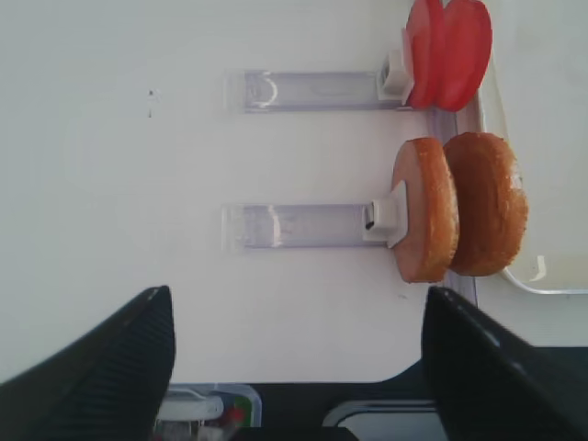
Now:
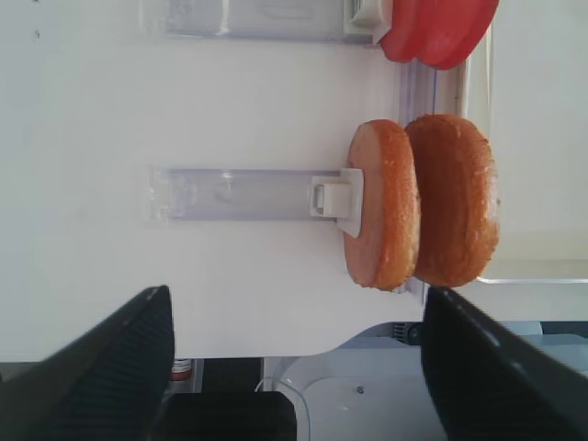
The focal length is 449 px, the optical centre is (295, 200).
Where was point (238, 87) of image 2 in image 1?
[297, 143]
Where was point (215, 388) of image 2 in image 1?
[282, 421]
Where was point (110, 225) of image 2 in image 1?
[193, 255]
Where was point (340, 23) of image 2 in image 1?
[375, 94]
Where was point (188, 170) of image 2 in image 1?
[258, 208]
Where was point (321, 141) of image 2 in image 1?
[367, 182]
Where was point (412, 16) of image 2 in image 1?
[429, 68]
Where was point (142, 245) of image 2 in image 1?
[219, 272]
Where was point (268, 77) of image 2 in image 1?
[321, 135]
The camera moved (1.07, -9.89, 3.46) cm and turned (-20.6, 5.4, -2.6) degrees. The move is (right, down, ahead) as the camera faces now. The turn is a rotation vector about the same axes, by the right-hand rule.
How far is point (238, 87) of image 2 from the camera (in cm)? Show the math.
Same point in image 1: (297, 143)
Lens distortion: small
Corrected for the turn = (297, 143) rotated by (20.6, -5.4, 2.6) degrees = (259, -39)
Disparity in y = -39 - 87 = -126 px
Pixels from centre = -39 - 200 = -239 px
Depth = (focal length * move down - pixels from centre * move ahead) / disparity = (449 * (-9.89) - (-239) * 3.46) / (-126) = (-4440.61 - (-826.94)) / (-126) = -3613.67 / (-126) = 28.7 cm
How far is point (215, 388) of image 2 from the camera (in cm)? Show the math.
Same point in image 1: (282, 421)
Lens distortion: small
Corrected for the turn = (282, 421) rotated by (20.6, -5.4, 2.6) degrees = (237, 243)
Disparity in y = 243 - 388 = -145 px
Pixels from centre = 243 - 200 = 43 px
Depth = (focal length * move down - pixels from centre * move ahead) / disparity = (449 * (-9.89) - 43 * 3.46) / (-145) = (-4440.61 - 148.78) / (-145) = -4589.39 / (-145) = 31.7 cm
